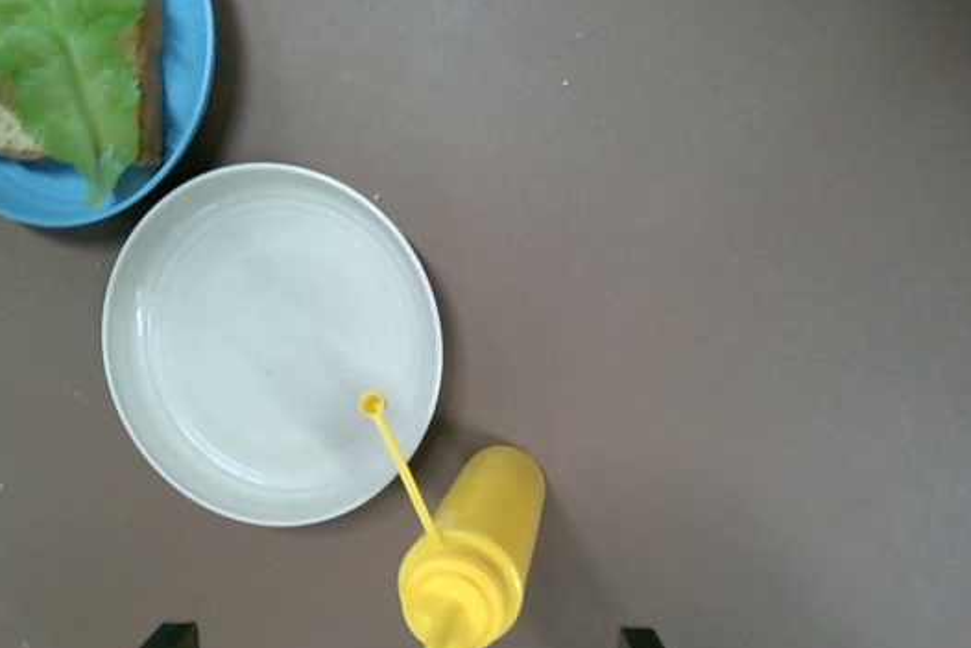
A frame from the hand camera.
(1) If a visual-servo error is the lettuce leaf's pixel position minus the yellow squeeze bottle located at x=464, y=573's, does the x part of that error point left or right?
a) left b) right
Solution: a
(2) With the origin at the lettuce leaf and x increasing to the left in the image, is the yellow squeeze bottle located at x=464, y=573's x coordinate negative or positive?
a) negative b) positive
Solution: a
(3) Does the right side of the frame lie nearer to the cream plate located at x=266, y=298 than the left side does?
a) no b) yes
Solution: a
